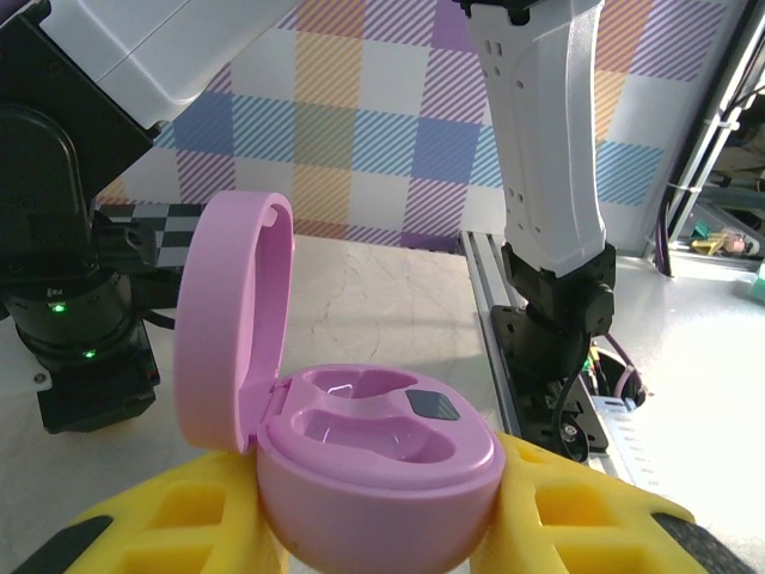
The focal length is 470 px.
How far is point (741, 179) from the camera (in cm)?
114.2
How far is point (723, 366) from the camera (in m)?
0.513
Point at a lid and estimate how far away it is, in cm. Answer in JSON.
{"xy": [234, 286], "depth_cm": 5.9}
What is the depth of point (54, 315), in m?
0.216
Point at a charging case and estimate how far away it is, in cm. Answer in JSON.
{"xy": [380, 465], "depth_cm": 6.0}
